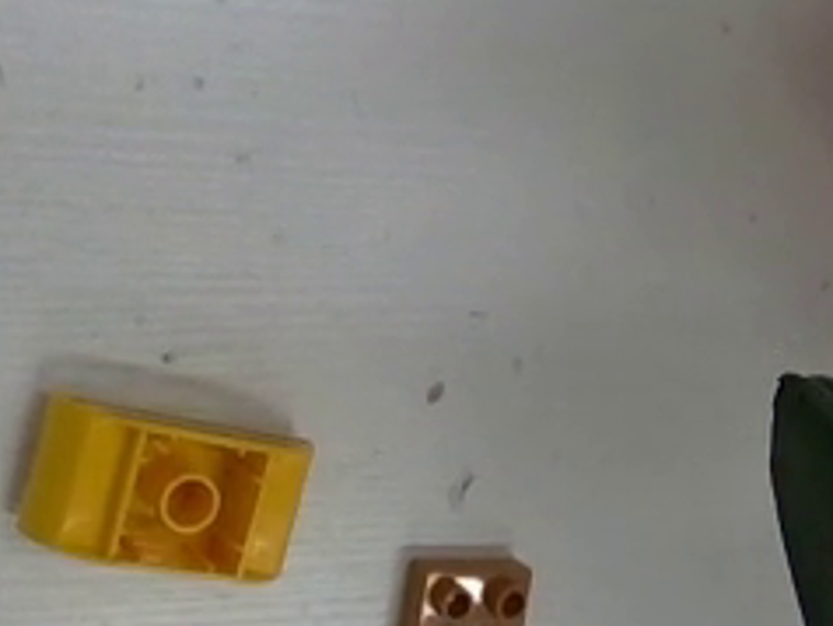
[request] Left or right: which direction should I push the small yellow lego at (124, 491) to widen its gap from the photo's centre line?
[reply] left
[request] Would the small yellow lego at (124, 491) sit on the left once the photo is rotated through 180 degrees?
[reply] no
